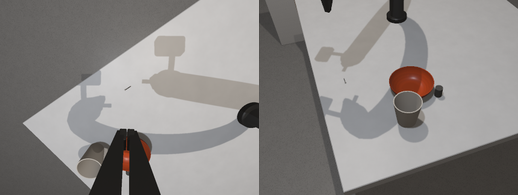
Quick one: depth of the cup @ (90, 164)? In cm, please. Tell me briefly.
Answer:
Looks like 41.2 centimetres.
please estimate depth for the spot at (242, 191)
In cm, please. Answer in a sentence.
Answer:
I'd say 51.8 centimetres.
In the actual world, the spot at (242, 191) is how far from the spot at (76, 179)? In cm, please. Tell me briefly.
Answer:
Roughly 181.7 centimetres.
distance camera the spot at (11, 86)
In cm, please. Answer in a sentence.
Answer:
Its depth is about 121.3 centimetres.
Figure out whether the spot at (76, 179) or the spot at (34, 0) is nearer the camera. Answer in a sentence.
Answer:
The nearer one is the spot at (34, 0).
How far off is the spot at (153, 82) from whoever took this picture? In cm, please. Tell me briefly.
Answer:
Depth: 37.0 centimetres.
How far from the camera would you say the spot at (256, 147) is? In cm, please. Answer in a sentence.
Answer:
It's about 44.6 centimetres away.
I'd like the distance from the camera to the spot at (210, 182). In cm, please. Tell me briefly.
Answer:
50.1 centimetres or so.
